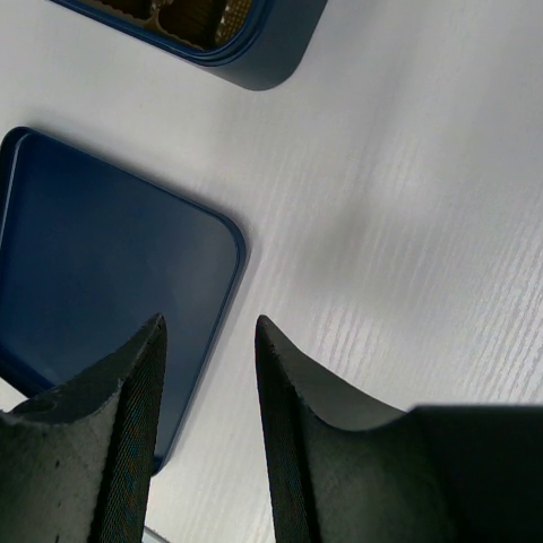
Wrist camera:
To make more packing room between the gripper and the blue lid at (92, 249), which direction should the blue lid be pushed, as seen from the camera, right or left?
left
Suppose the blue lid stays put and the gripper edges left from the camera's view. Does the gap between them shrink?
yes
